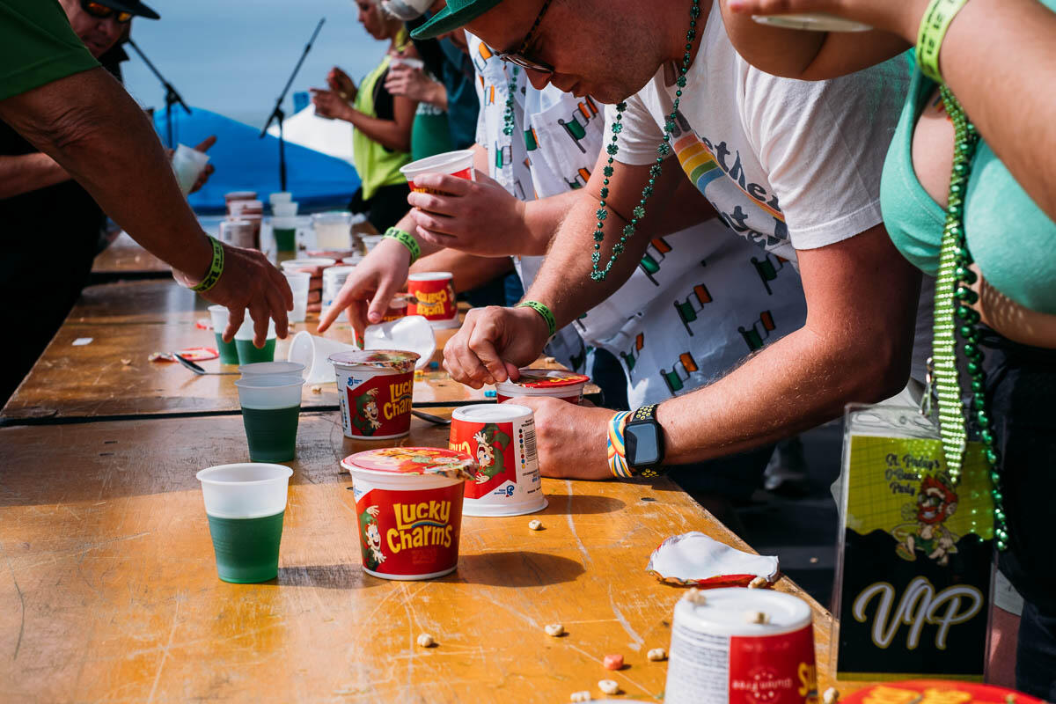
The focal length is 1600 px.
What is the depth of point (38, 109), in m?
1.631
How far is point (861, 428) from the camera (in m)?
1.026
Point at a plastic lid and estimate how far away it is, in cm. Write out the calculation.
Position in the image: (414, 461)
Opposite edges: (342, 459), (476, 465)
Apparent span = sqrt((476 - 342)^2 + (465 - 459)^2) = 134 px
Physical span ≈ 10.8 cm
Depth = focal length * physical span / apparent span = 1600 * 10.8 / 134 = 129.0 cm
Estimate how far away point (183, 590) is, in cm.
125.7
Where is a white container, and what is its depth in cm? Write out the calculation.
Position in the image: (498, 459)
Opposite edges: (484, 403), (514, 515)
Apparent span = sqrt((514 - 484)^2 + (515 - 403)^2) = 116 px
Physical span ≈ 10.3 cm
Depth = focal length * physical span / apparent span = 1600 * 10.3 / 116 = 142.1 cm
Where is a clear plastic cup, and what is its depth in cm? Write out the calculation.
Position in the image: (245, 518)
Opposite edges: (244, 464), (247, 583)
Apparent span = sqrt((247 - 244)^2 + (583 - 464)^2) = 119 px
Physical span ≈ 9.4 cm
Depth = focal length * physical span / apparent span = 1600 * 9.4 / 119 = 126.4 cm
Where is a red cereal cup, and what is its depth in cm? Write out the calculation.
Position in the image: (408, 509)
Opposite edges: (408, 448), (408, 578)
Apparent span = 578 - 448 = 130 px
Physical span ≈ 10.4 cm
Depth = focal length * physical span / apparent span = 1600 * 10.4 / 130 = 128.0 cm
